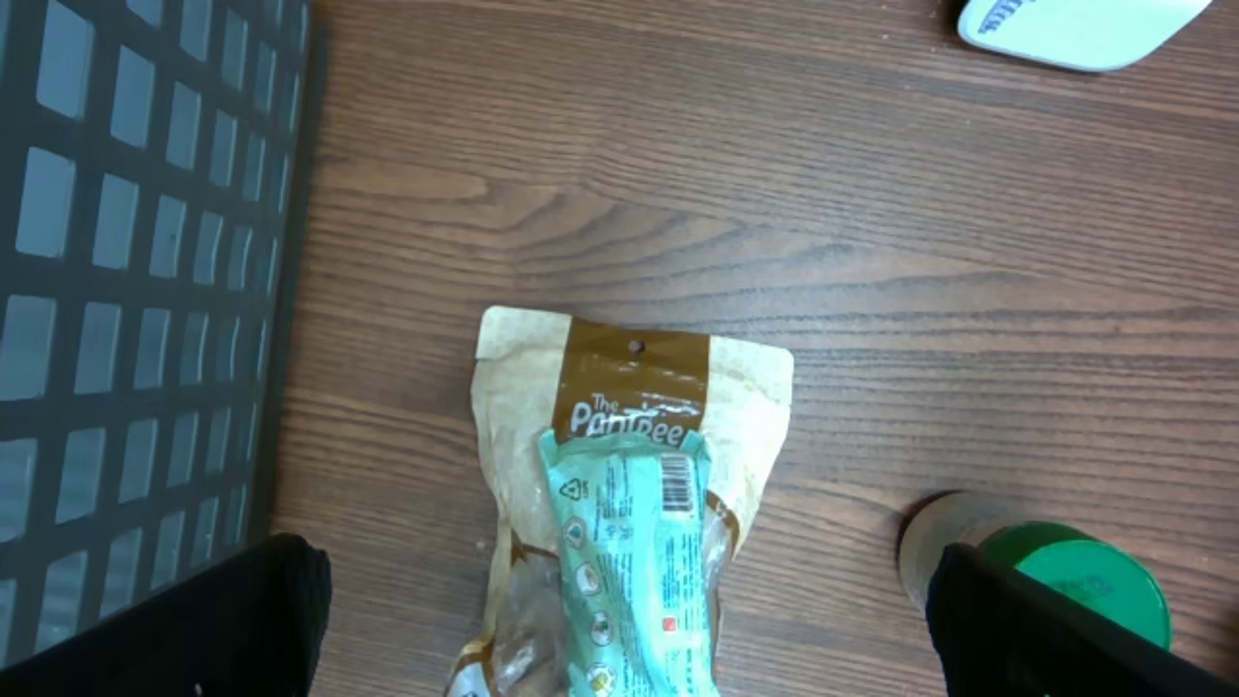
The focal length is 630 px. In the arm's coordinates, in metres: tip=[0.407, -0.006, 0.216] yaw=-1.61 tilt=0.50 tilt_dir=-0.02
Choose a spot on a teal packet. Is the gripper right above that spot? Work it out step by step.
Teal packet: pixel (626, 481)
Going straight down, the gripper lands at: (622, 443)
Gap right in the picture ~ 0.002 m
Gap up in the picture ~ -0.015 m
Picture right, in the arm's axes = (cos(yaw), sin(yaw)) = (cos(-1.61), sin(-1.61)) = (-0.039, -0.999)
Picture up, in the arm's axes = (-sin(yaw), cos(yaw)) = (0.999, -0.039)
Move = gap right * picture right + gap up * picture up = 0.002 * (-0.039, -0.999) + (-0.015) * (0.999, -0.039) = (-0.015, -0.001) m
New position = tip + move = (0.407, -0.006) + (-0.015, -0.001) = (0.392, -0.007) m
Length of the move = sqrt((-0.015)**2 + (-0.001)**2) = 0.015 m
Lined up (within 0.02 m)? 0.015 < 0.02, so yes
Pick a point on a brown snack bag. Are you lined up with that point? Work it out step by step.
Brown snack bag: pixel (583, 378)
Going straight down, the gripper lands at: (622, 443)
Gap right in the picture ~ -0.019 m
Gap up in the picture ~ 0.028 m
Picture right, in the arm's axes = (cos(yaw), sin(yaw)) = (cos(-1.61), sin(-1.61)) = (-0.039, -0.999)
Picture up, in the arm's axes = (-sin(yaw), cos(yaw)) = (0.999, -0.039)
Move = gap right * picture right + gap up * picture up = -0.019 * (-0.039, -0.999) + 0.028 * (0.999, -0.039) = (0.029, 0.018) m
New position = tip + move = (0.407, -0.006) + (0.029, 0.018) = (0.436, 0.012) m
Length of the move = sqrt(0.029**2 + 0.018**2) = 0.034 m
Lined up (within 0.02 m)? 0.034 >= 0.02, so no
